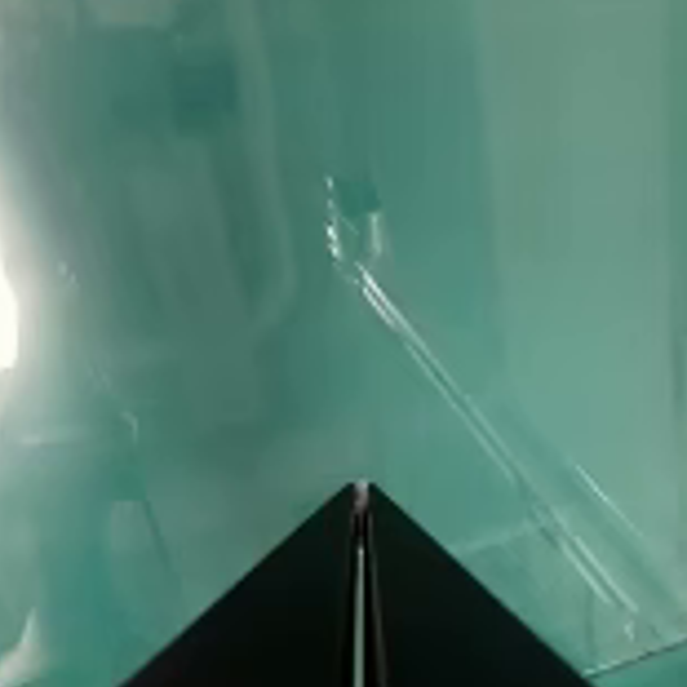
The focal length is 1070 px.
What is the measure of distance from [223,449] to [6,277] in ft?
0.276

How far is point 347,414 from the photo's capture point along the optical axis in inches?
13.26

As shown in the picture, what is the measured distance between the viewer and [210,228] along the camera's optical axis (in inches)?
11.87

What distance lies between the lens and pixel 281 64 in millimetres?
288

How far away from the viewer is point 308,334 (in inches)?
12.67

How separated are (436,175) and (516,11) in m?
0.051

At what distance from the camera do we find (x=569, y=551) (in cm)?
38.2

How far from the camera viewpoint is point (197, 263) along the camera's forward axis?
1.000ft

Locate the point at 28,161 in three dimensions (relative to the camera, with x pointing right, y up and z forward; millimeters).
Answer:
(-83, 48, 282)

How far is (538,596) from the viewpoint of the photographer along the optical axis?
1.269 feet

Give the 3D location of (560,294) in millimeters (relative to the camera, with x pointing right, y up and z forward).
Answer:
(69, 16, 337)

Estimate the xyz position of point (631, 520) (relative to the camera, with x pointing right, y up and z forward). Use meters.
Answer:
(0.104, -0.064, 0.383)

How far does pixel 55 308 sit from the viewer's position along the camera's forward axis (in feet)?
0.984

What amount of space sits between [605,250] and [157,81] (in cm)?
14.7

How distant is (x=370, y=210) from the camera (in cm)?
31.0

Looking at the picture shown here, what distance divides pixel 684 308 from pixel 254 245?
146 millimetres

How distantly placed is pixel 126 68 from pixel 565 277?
0.148 m

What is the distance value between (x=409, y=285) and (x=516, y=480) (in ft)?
0.280
